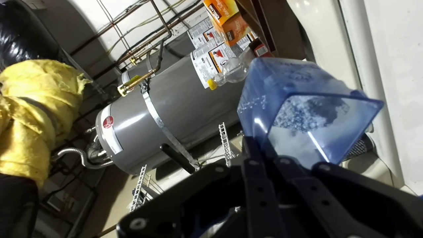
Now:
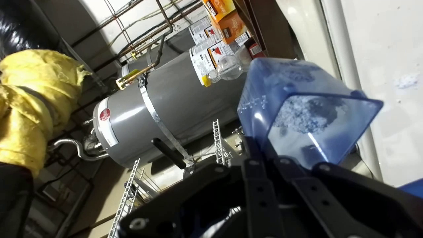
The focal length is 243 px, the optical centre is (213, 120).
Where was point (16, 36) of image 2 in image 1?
[16, 47]
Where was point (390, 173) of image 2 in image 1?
[412, 170]
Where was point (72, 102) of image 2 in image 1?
[74, 111]
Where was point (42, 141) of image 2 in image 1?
[46, 151]
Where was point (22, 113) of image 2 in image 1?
[25, 124]
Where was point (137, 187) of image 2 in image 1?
[145, 194]
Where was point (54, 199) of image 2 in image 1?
[59, 209]
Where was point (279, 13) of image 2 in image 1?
[288, 14]
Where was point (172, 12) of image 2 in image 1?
[170, 17]
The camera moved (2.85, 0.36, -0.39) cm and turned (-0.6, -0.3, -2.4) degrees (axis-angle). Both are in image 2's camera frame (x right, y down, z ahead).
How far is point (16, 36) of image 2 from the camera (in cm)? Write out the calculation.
Same point in image 1: (16, 47)
Lens distortion: small
Without the rotation = (16, 47) rotated by (0.6, 0.3, 2.4) degrees = (21, 36)
Disparity in x = 21 − 16 = 5 px, too small to triangulate
Depth by eye ≈ 141.8 cm
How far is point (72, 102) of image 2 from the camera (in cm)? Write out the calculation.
Same point in image 1: (74, 111)
Lens distortion: small
Without the rotation = (74, 111) rotated by (0.6, 0.3, 2.4) degrees = (76, 103)
Disparity in x = 76 − 72 = 4 px, too small to triangulate
Depth by eye ≈ 162.6 cm
